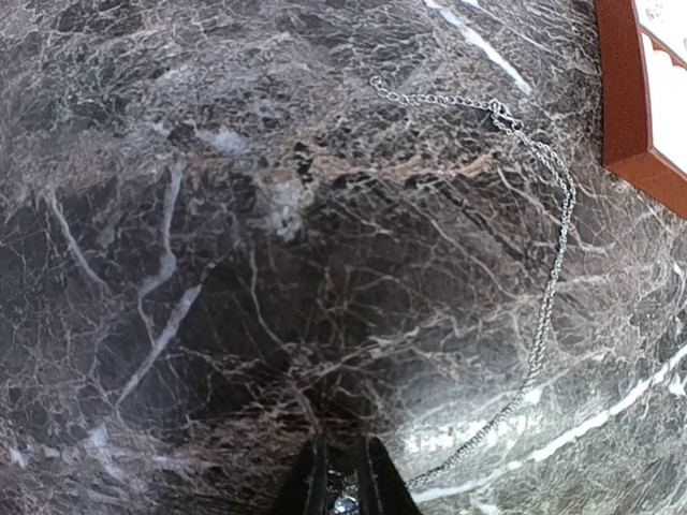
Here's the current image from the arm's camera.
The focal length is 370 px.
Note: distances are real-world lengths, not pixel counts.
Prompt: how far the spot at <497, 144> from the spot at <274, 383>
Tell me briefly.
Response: Around 96 millimetres.

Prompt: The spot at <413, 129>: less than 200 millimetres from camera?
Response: yep

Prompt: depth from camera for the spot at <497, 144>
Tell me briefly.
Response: It's about 103 millimetres away.

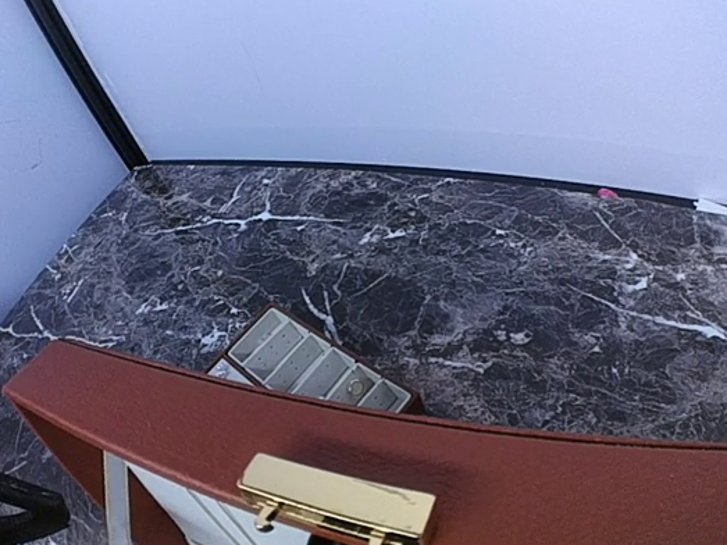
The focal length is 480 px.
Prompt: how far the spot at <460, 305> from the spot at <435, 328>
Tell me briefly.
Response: Around 28 millimetres.

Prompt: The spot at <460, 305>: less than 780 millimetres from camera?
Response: yep

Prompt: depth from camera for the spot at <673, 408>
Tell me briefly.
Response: It's about 259 millimetres away.

